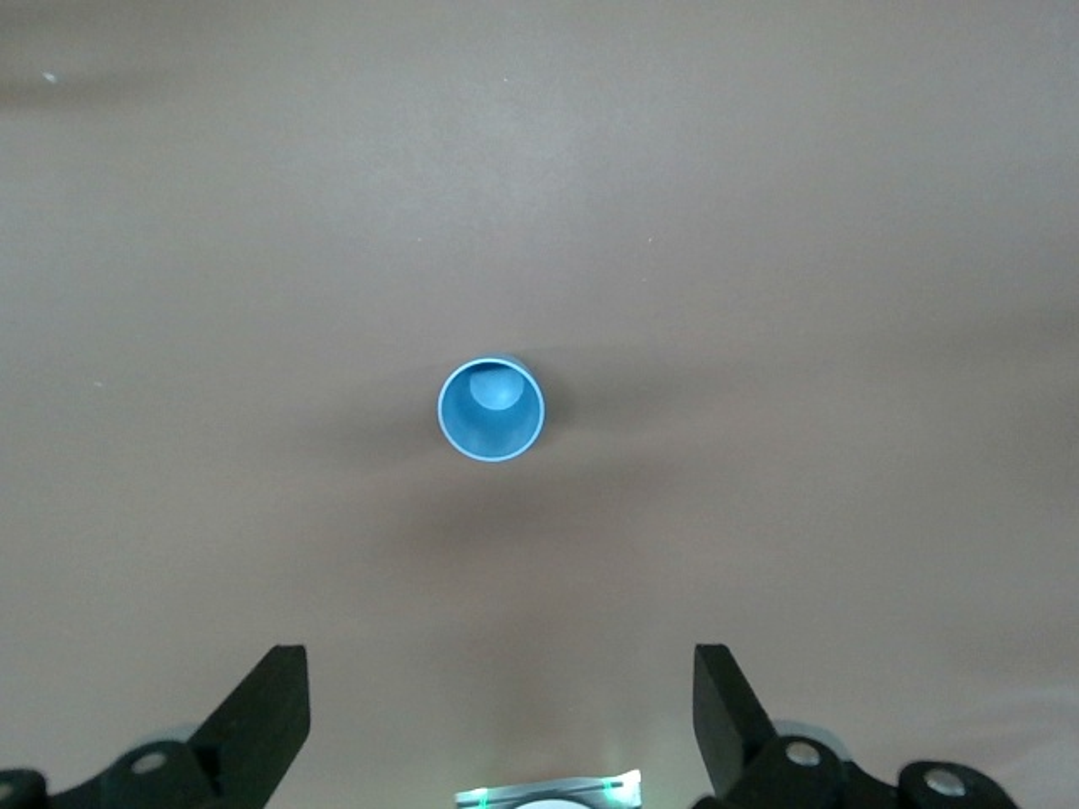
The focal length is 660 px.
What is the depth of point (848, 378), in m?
0.60
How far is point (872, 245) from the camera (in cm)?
56.7
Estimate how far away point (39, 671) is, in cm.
65.6
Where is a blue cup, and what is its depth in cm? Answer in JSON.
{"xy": [493, 408], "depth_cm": 59.0}
